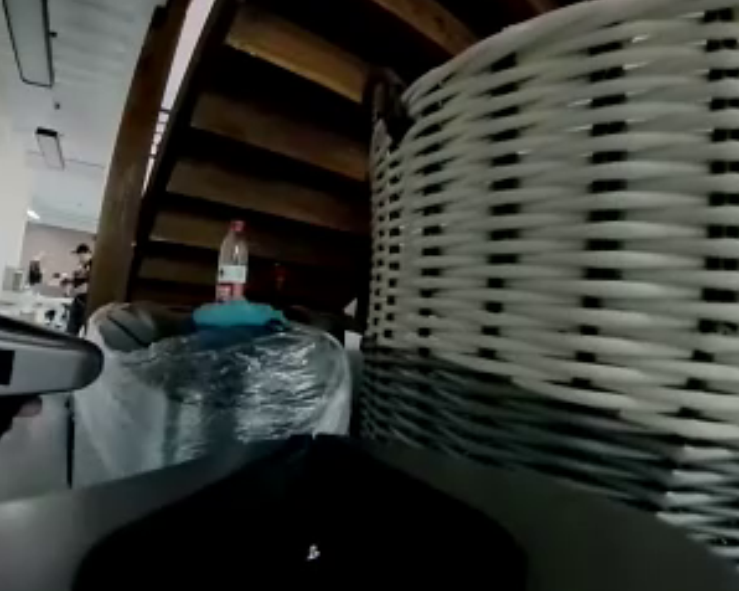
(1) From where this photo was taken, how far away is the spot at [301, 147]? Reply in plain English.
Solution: The spot at [301, 147] has a depth from the camera of 1.237 m.
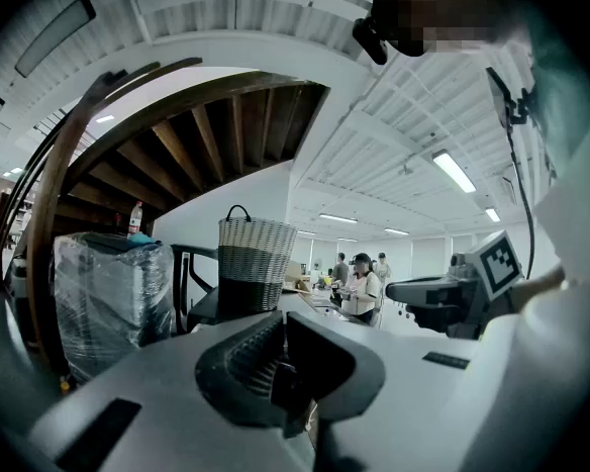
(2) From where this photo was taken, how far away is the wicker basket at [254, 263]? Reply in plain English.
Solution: The wicker basket at [254, 263] has a depth from the camera of 0.652 m.
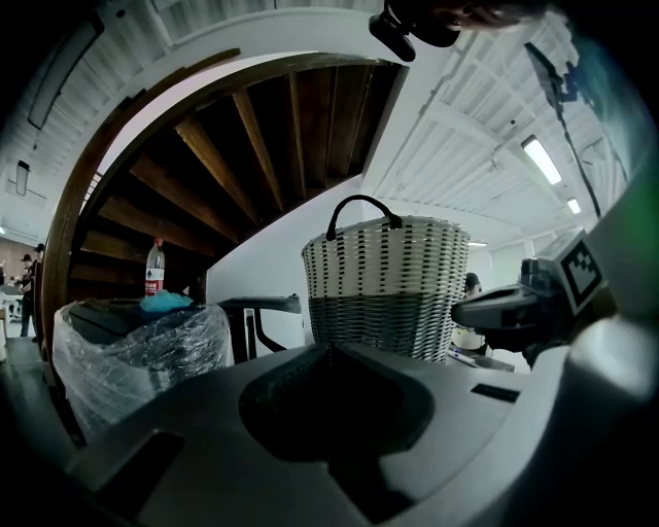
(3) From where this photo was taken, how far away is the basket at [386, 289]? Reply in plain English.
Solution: The basket at [386, 289] has a depth from the camera of 0.254 m.
